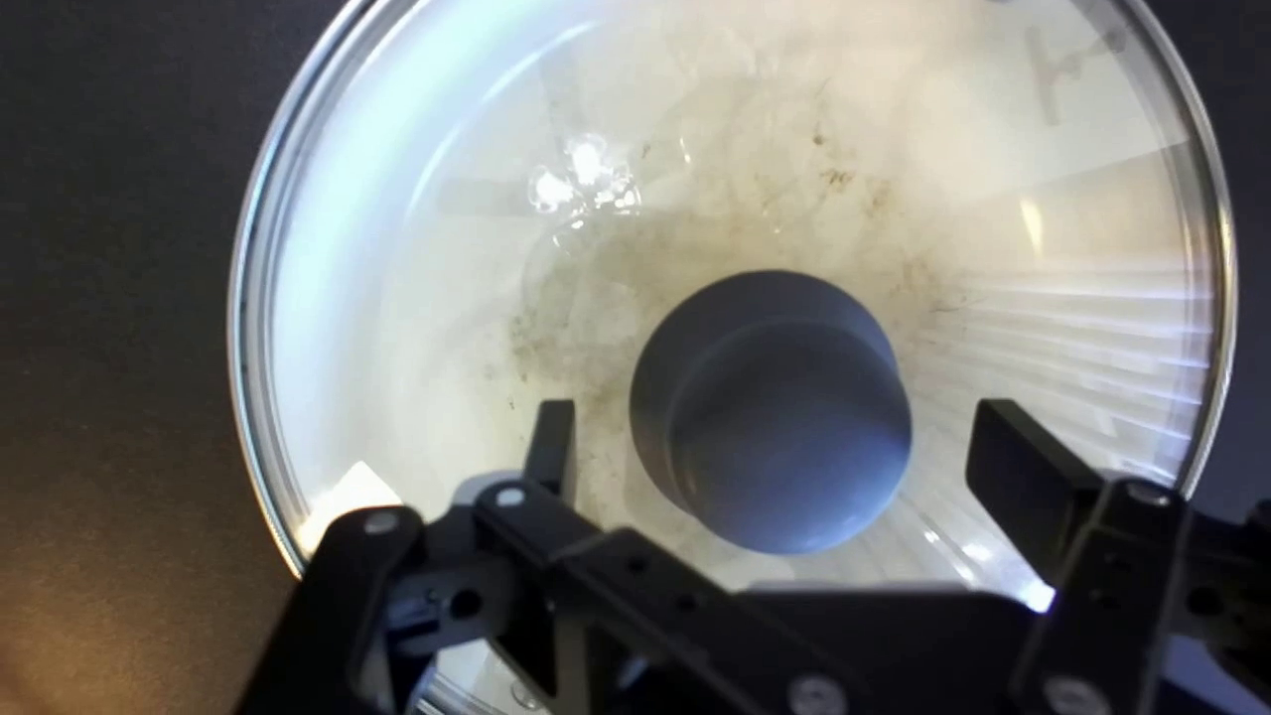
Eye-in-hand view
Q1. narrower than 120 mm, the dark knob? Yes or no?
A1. Yes.

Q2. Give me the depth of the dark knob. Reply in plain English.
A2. It's 152 mm away.

